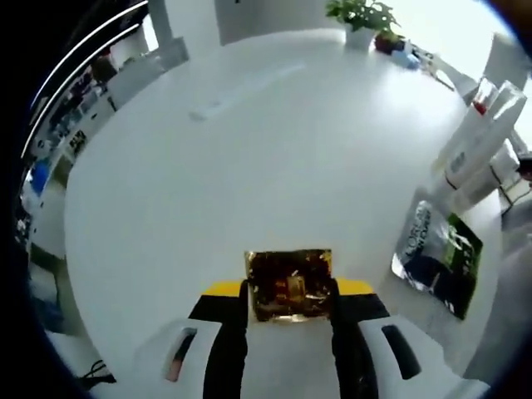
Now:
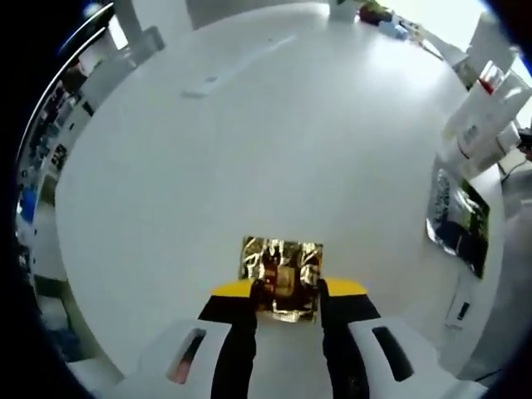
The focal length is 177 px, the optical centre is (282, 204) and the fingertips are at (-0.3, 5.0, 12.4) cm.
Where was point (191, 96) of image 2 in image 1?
[198, 117]
